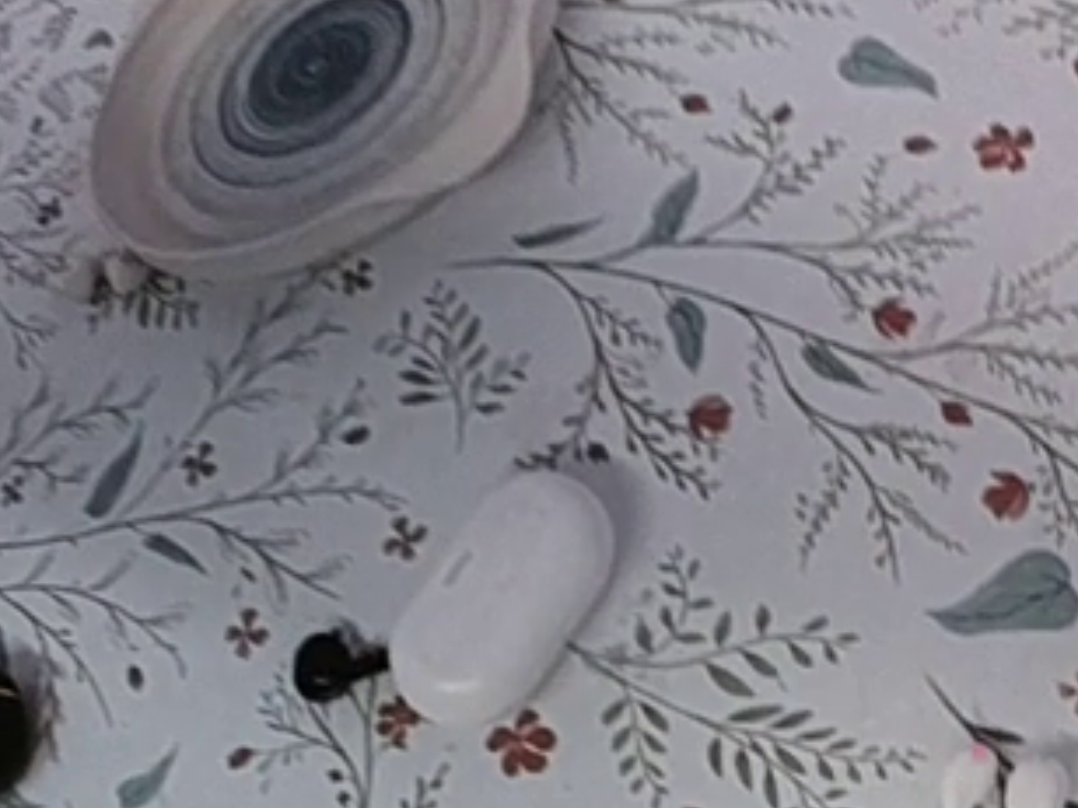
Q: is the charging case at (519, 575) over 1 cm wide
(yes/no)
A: yes
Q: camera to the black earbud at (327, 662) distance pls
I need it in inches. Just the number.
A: 12.1
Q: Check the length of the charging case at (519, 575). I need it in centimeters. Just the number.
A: 6.5
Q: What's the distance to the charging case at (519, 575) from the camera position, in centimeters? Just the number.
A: 27.7
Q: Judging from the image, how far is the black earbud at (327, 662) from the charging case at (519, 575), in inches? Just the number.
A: 2.5
